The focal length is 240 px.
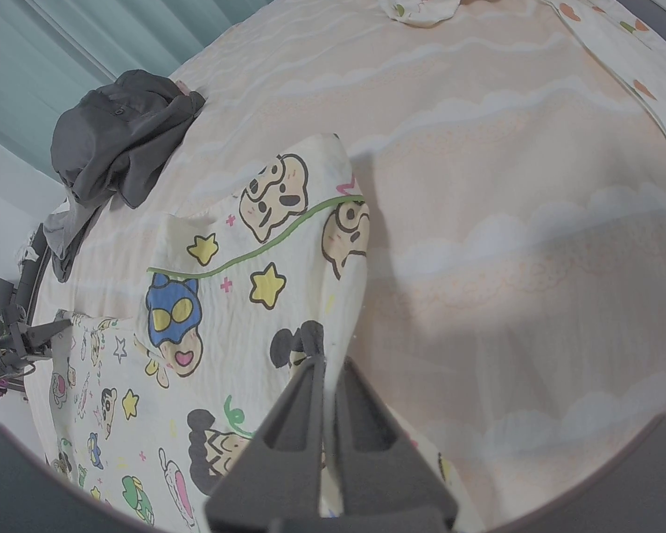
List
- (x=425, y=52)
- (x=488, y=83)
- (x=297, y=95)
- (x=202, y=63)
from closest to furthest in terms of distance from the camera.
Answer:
(x=488, y=83)
(x=425, y=52)
(x=297, y=95)
(x=202, y=63)

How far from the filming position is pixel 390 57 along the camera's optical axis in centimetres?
14.5

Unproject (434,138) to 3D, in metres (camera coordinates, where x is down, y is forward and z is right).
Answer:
(-0.066, 0.111, 0.055)

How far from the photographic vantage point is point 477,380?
8.0cm

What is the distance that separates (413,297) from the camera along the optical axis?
0.099 metres

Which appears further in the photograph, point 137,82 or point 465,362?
point 137,82

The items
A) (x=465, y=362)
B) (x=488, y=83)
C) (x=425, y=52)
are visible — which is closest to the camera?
(x=465, y=362)

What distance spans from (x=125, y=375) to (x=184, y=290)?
112mm

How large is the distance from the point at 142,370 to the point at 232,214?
0.134m

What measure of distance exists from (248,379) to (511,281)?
11.5 centimetres

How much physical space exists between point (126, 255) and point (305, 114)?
24.4cm

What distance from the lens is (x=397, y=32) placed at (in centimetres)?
15.4

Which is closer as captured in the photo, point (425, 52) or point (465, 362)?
point (465, 362)

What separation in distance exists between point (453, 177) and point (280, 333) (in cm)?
10.5

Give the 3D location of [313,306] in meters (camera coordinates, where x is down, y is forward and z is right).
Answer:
(0.016, 0.094, -0.008)

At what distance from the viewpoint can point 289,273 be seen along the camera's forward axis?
0.105 m

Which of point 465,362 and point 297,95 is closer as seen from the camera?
point 465,362

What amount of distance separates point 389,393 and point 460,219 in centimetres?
7.8

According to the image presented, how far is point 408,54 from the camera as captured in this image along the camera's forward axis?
138mm

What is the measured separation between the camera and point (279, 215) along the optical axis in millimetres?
114

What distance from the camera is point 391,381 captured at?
0.094 metres

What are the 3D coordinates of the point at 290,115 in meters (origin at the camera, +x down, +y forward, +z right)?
(-0.116, 0.163, -0.033)

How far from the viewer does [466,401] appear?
0.080 m
